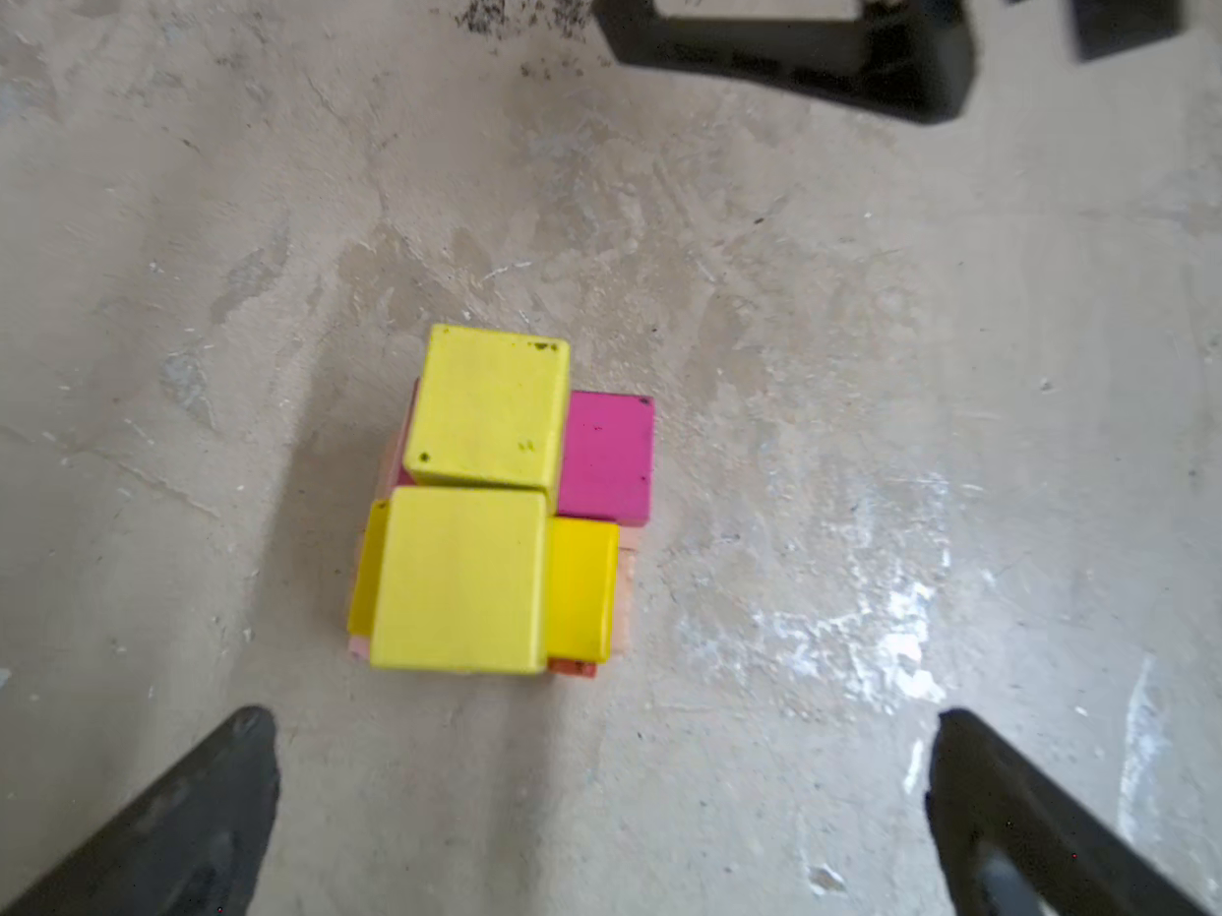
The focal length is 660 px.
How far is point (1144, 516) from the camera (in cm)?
20.5
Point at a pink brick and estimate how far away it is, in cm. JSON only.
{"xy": [609, 421], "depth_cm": 16.3}
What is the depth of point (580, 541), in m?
0.153
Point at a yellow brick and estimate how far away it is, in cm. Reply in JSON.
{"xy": [582, 544], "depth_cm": 15.3}
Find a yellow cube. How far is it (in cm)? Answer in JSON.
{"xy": [464, 540], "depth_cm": 12.3}
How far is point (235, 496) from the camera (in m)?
0.198
